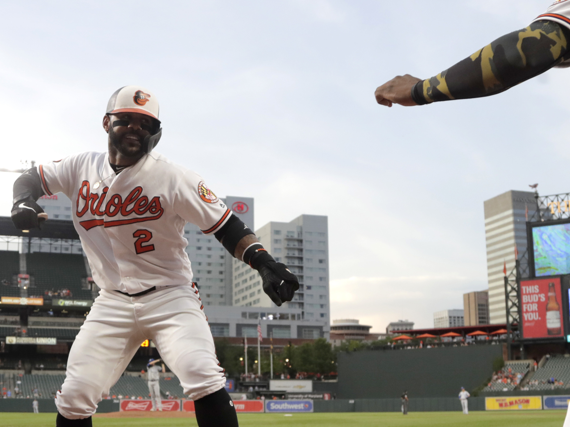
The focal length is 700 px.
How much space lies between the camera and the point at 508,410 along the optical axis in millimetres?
36166

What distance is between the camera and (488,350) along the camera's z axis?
54.3m

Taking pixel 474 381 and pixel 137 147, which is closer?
pixel 137 147

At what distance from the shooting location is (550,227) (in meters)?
49.0

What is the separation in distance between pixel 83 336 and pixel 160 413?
89.9 ft

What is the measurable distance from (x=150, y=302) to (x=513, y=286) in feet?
243

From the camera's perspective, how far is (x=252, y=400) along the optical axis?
41336mm

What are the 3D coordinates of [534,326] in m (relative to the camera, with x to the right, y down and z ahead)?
(16.80, 7.74, 49.26)

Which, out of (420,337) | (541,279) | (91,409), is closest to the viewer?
(91,409)

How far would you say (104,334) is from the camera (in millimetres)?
3927

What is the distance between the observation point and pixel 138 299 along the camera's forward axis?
3.98m

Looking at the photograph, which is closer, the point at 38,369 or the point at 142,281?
the point at 142,281

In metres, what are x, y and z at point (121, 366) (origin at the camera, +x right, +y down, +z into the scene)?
(-0.96, 0.90, 4.01)

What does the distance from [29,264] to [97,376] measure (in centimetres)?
5449

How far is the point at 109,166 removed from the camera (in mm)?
4093

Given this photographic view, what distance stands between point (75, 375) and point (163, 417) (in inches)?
864

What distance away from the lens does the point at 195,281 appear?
3840 millimetres

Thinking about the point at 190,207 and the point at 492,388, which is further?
the point at 492,388

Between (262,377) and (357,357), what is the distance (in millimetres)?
17789

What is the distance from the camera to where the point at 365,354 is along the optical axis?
194 ft

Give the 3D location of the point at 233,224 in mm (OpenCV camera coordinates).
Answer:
(-308, 69, 4103)

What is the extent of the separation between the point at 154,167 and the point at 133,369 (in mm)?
52365

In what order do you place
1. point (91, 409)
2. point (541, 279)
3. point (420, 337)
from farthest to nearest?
point (420, 337)
point (541, 279)
point (91, 409)
